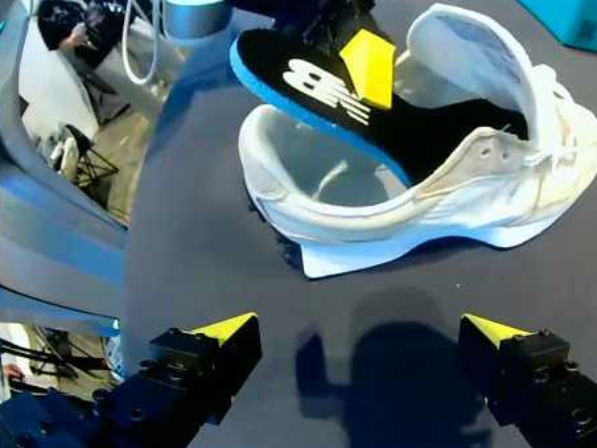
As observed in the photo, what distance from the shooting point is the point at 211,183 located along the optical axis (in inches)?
11.34

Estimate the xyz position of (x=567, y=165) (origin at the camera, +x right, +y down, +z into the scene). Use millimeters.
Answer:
(165, -37, 110)

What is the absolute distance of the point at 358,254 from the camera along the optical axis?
0.190 metres

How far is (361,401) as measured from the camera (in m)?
0.170

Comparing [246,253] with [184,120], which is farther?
[184,120]

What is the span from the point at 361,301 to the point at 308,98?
0.489 ft

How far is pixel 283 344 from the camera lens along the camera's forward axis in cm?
20.4

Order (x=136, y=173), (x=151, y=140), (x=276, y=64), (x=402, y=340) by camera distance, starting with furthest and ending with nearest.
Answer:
(x=136, y=173), (x=151, y=140), (x=402, y=340), (x=276, y=64)

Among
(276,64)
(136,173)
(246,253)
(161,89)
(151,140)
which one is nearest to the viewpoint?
(276,64)

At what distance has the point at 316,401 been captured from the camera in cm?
18.0

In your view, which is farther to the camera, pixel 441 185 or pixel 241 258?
pixel 241 258

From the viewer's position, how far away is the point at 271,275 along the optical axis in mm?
227

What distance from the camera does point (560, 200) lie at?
120 mm

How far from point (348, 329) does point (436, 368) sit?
71 millimetres

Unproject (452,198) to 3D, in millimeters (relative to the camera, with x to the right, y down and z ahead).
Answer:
(71, -12, 115)

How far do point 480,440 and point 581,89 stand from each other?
0.404 m

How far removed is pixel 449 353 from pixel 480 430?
0.235ft

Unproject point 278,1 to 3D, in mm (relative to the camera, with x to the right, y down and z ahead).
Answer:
(-24, -151, 148)

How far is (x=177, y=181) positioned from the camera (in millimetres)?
310

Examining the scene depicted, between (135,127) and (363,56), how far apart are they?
2.430 m

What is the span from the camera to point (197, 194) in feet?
0.951

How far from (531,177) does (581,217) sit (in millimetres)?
118

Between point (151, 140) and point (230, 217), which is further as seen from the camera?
point (151, 140)
